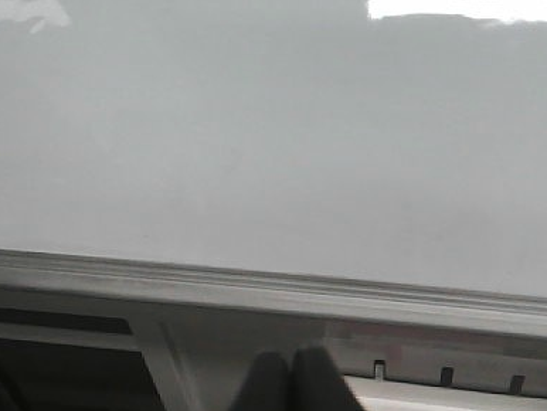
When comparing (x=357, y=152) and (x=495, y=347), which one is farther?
(x=495, y=347)

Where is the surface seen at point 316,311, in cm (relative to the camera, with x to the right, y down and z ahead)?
(2.0, 4.8, 31.2)

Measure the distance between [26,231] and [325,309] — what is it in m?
0.15

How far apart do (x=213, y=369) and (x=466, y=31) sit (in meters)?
0.27

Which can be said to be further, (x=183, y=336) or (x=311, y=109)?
(x=183, y=336)

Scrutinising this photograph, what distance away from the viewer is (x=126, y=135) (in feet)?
1.03

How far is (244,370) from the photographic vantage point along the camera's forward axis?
1.458 feet

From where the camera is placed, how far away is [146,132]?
12.29 inches

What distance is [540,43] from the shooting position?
0.27 m

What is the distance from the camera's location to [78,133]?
1.049ft

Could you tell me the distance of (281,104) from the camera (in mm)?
295

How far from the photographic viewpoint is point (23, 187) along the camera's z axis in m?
0.33

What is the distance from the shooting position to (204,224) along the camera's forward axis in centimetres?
31.8

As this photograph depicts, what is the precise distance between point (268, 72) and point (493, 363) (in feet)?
0.71

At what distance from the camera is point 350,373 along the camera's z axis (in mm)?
429

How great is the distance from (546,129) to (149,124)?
16.8 cm

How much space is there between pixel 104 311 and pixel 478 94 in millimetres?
240

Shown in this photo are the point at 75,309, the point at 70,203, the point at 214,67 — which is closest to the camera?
the point at 214,67

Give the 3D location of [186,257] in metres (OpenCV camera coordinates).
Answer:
(-0.041, 0.024, 0.324)

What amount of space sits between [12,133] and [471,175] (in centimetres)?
20.8

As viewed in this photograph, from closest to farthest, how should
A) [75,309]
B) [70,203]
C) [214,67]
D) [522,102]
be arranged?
[522,102] < [214,67] < [70,203] < [75,309]

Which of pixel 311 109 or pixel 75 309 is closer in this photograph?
pixel 311 109

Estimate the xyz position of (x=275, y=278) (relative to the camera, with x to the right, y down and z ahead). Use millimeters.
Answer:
(1, 33, 317)
